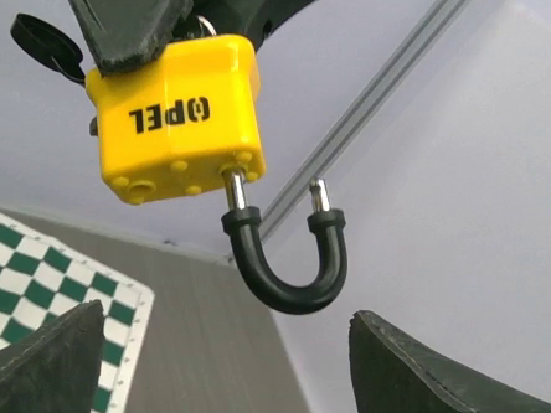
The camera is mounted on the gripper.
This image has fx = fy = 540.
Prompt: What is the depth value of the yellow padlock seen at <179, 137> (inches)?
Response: About 5.5 in

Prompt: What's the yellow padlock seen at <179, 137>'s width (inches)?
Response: About 1.7 in

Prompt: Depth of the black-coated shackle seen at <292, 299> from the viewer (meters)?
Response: About 0.143 m

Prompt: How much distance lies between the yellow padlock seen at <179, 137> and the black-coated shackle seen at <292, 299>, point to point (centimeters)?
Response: About 5.2 cm

